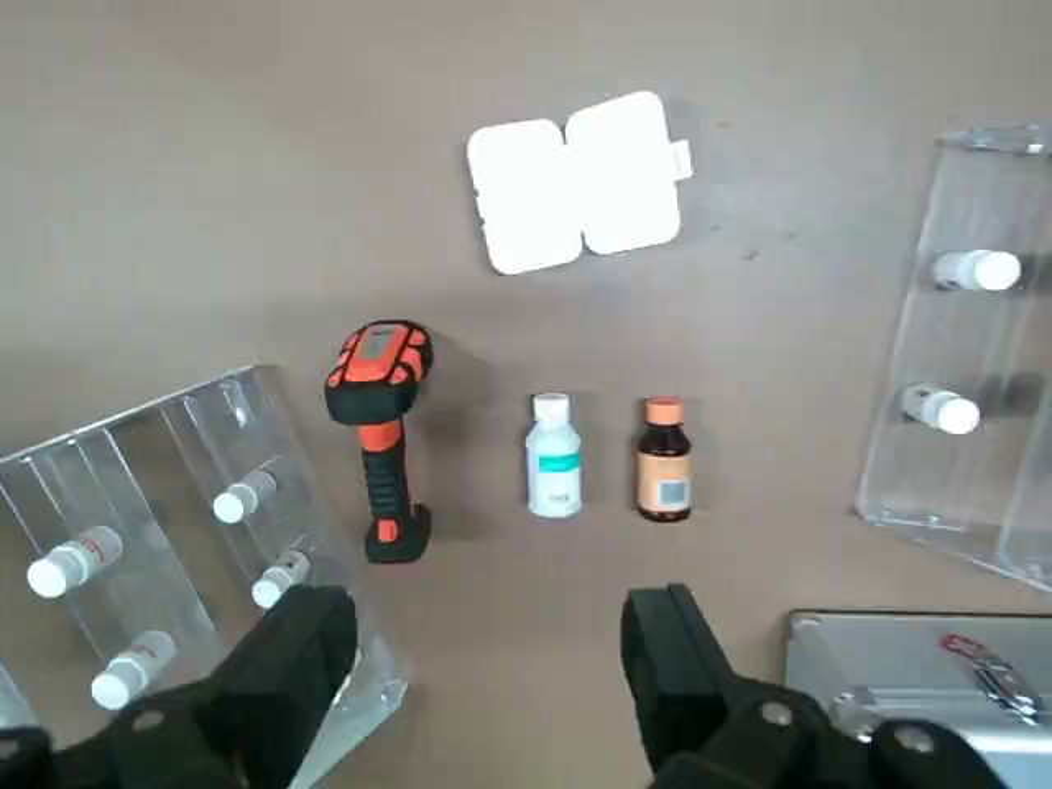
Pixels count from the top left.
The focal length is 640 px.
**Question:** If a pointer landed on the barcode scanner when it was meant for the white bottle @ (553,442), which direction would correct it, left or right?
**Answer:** Right

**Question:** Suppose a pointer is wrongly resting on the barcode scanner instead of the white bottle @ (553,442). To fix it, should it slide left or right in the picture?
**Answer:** Right

